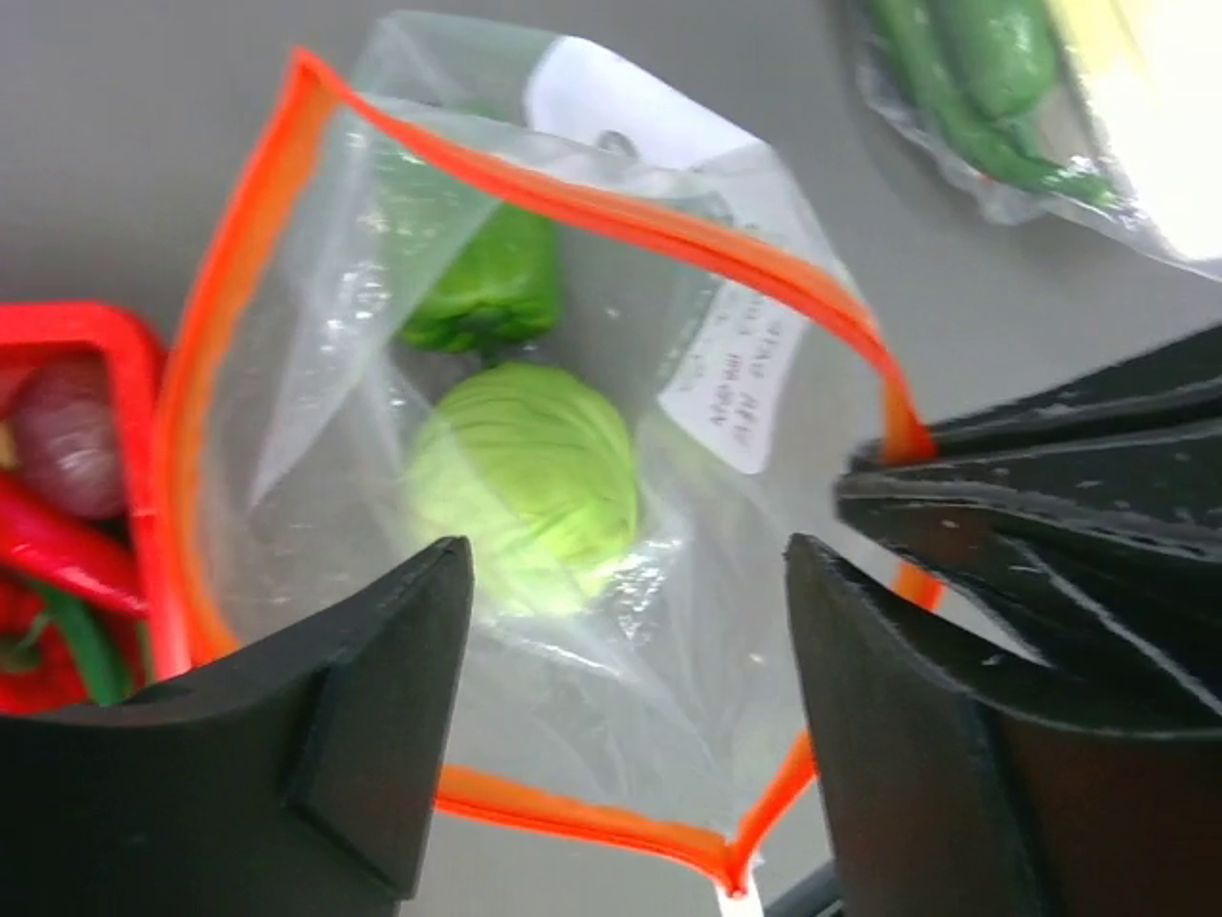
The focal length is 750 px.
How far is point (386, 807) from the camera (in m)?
0.100
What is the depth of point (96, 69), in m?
0.311
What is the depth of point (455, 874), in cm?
37.5
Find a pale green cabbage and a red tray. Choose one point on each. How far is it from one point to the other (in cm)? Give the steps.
Pale green cabbage: pixel (526, 488), depth ≈ 26.6 cm
Red tray: pixel (88, 318), depth ≈ 25.3 cm
Offset in the image plane ≈ 16.0 cm
Depth offset = 26.6 - 25.3 = 1.3 cm
Straight-line distance = √(offset in the image plane² + depth offset²) = √(16.0² + 1.3²) = 16.1 cm
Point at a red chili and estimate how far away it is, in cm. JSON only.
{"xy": [50, 554], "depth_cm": 28.9}
